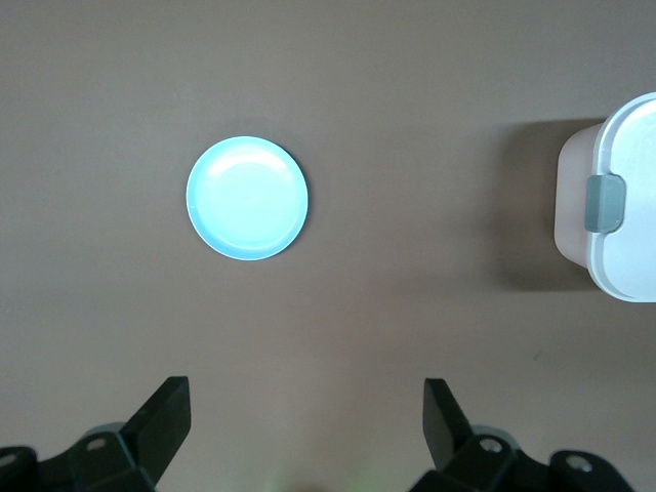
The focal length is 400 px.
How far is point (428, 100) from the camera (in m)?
0.57
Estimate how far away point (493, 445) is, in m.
0.10
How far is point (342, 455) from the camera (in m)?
0.68
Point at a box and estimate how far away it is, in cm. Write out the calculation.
Pixel: (615, 205)
Endpoints: (605, 122), (605, 291)
Size in the image = 291 - 122 = 169 px
Physical size ≈ 19.4 cm
Distance = focal length * physical size / size in the image = 400 * 19.4 / 169 = 45.9 cm
